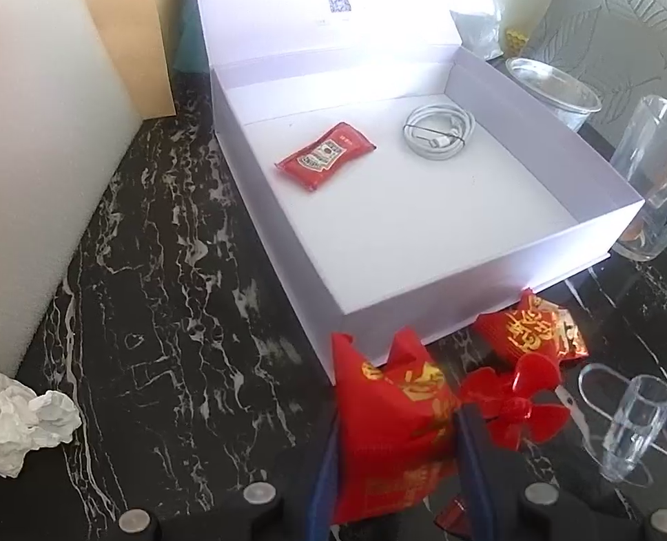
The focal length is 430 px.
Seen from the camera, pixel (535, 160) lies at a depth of 12 inches.
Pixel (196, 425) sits 7 inches from the camera.
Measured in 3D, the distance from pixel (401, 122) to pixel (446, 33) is 4 inches.
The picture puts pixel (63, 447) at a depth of 7 inches.
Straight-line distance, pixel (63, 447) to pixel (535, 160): 15 inches.
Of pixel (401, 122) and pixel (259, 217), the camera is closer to pixel (259, 217).
